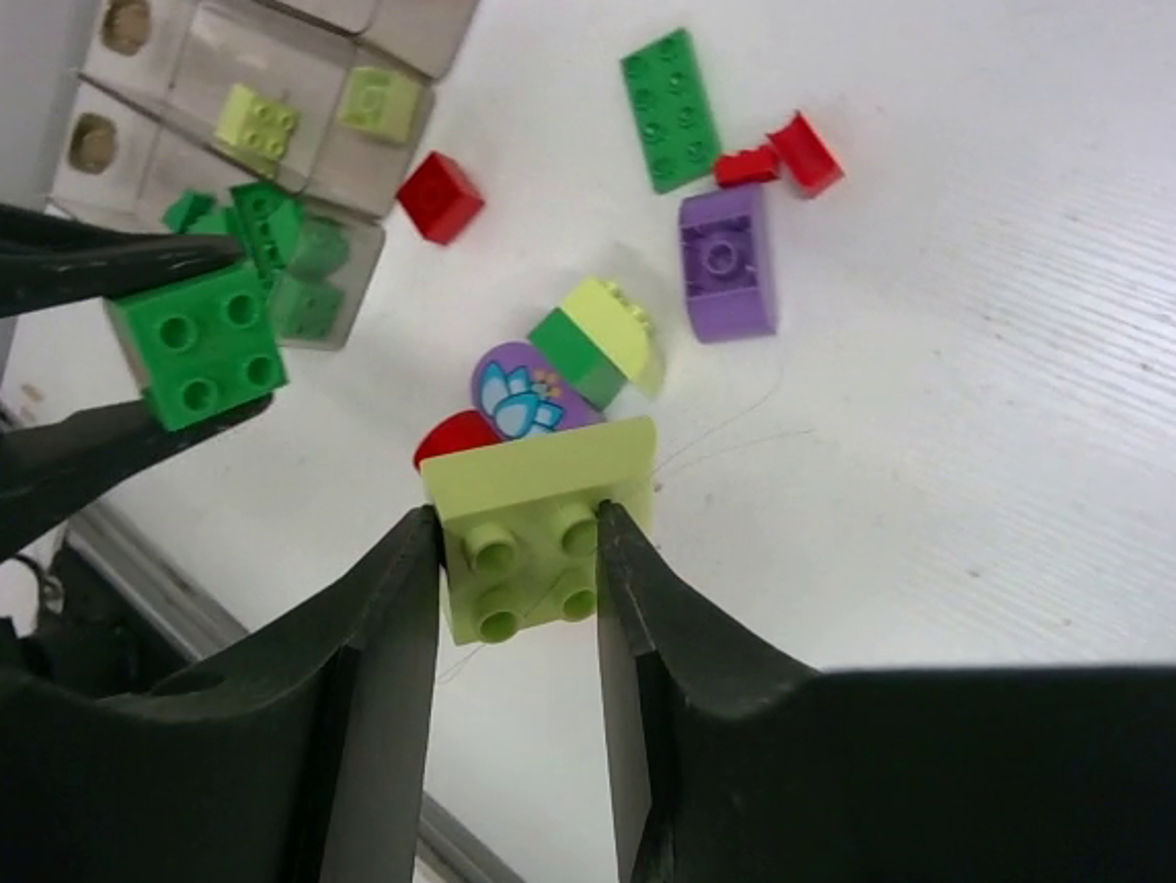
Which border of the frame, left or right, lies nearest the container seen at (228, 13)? Left.
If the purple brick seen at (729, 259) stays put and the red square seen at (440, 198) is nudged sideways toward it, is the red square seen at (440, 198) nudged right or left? Right.
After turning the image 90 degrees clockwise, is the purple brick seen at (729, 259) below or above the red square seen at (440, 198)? Below.
